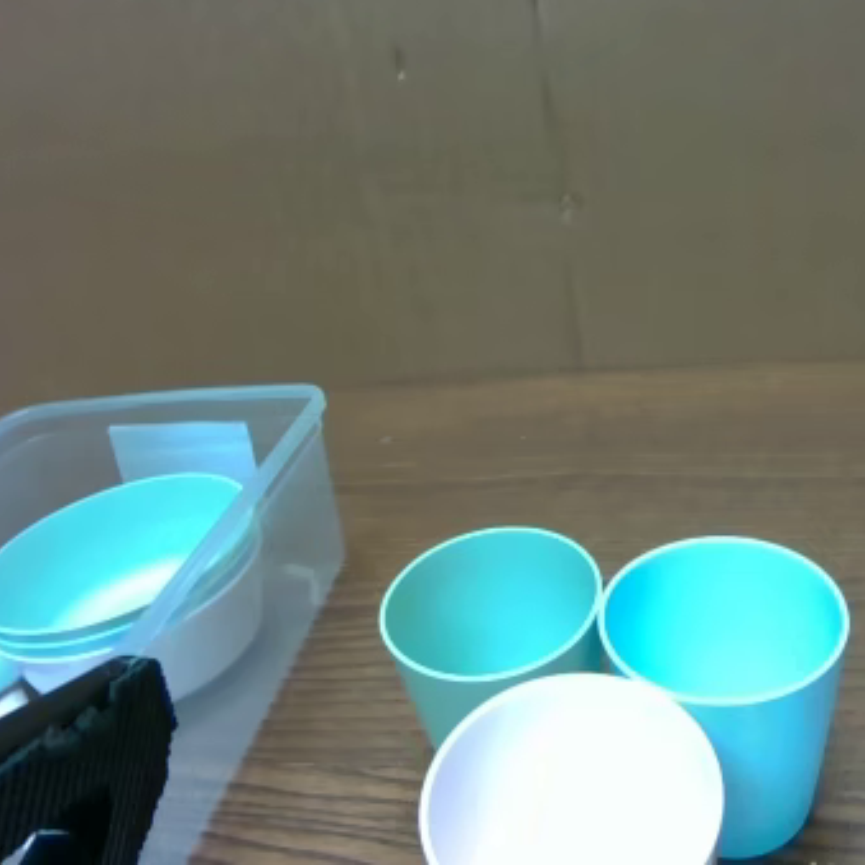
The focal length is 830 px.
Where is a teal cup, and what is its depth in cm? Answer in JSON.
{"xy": [725, 611], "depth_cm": 29.2}
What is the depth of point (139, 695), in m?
0.089
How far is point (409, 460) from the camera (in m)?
0.551
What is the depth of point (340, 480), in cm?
53.7
